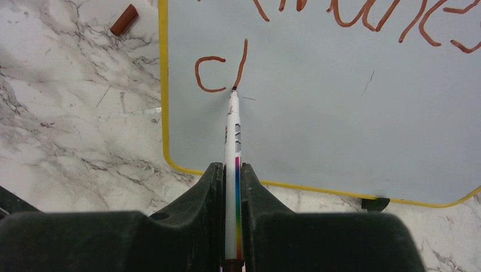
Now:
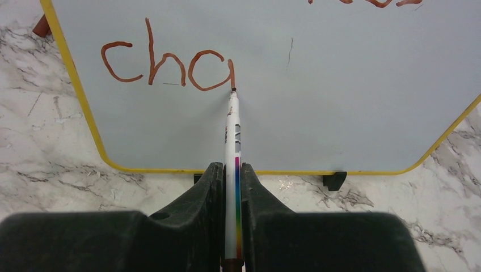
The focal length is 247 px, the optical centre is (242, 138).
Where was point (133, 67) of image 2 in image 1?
[219, 80]
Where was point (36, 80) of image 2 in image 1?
[106, 74]
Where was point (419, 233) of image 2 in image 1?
[452, 268]
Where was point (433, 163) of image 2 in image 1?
[472, 200]
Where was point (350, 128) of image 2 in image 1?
[404, 158]
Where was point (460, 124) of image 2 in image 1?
out of view
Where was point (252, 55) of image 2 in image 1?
[331, 82]
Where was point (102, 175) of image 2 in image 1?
[156, 171]
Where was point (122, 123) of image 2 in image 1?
[193, 127]
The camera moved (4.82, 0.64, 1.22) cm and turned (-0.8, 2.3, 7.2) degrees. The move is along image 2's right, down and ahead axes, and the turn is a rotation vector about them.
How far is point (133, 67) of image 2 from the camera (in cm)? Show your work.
Match in image 1: (219, 80)
Lens distortion: small
Without the rotation = (219, 80) rotated by (0.8, -2.3, -7.2) degrees = (202, 80)
Shift in x = 202 − 133 = 69 px
Pixels from centre = 202 − 242 = -40 px
Depth = (focal length × move right − pixels from centre × move ahead) / shift = (247 × 4.82 − (-40) × 1.22) / 69 = (1190.54 − (-48.8)) / 69 = 1239.34 / 69 = 18.0 cm
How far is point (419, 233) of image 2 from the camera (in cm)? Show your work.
Match in image 1: (452, 268)
Lens distortion: small
Without the rotation = (452, 268) rotated by (0.8, -2.3, -7.2) degrees = (448, 234)
Shift in x = 448 − 419 = 29 px
Pixels from centre = 448 − 242 = 206 px
Depth = (focal length × move right − pixels from centre × move ahead) / shift = (247 × 4.82 − 206 × 1.22) / 29 = (1190.54 − 251.32) / 29 = 939.22 / 29 = 32.4 cm
